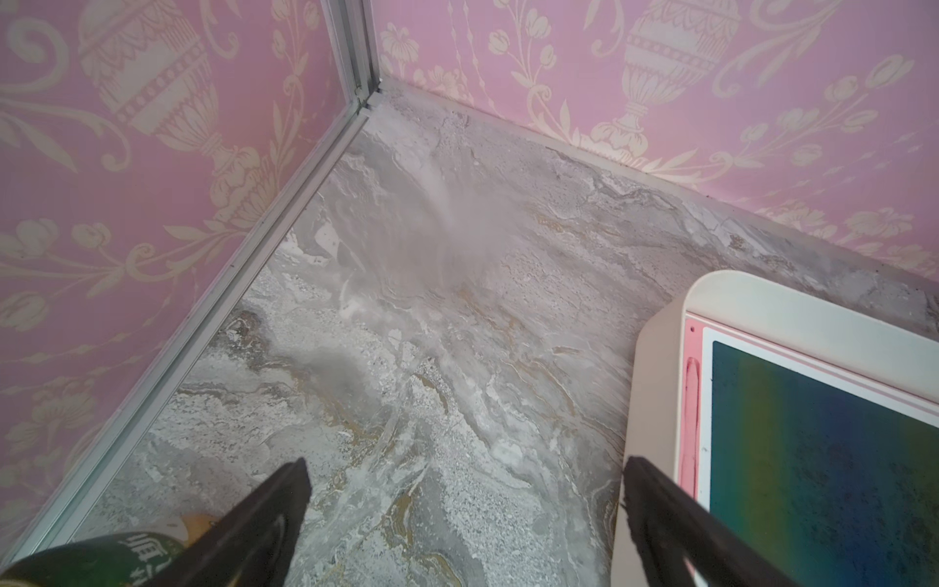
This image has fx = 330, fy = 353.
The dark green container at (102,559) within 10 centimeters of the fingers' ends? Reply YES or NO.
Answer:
NO.
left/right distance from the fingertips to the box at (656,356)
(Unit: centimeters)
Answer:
14.2 centimeters to the right.
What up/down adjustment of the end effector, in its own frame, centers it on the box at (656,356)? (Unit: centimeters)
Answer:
6.5 centimeters down.
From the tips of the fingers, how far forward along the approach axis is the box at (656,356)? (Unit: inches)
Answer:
5.3 inches.
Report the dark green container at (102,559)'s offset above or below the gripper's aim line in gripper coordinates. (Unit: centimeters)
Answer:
6.4 centimeters down.
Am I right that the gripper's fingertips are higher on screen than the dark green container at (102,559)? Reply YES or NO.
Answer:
YES.
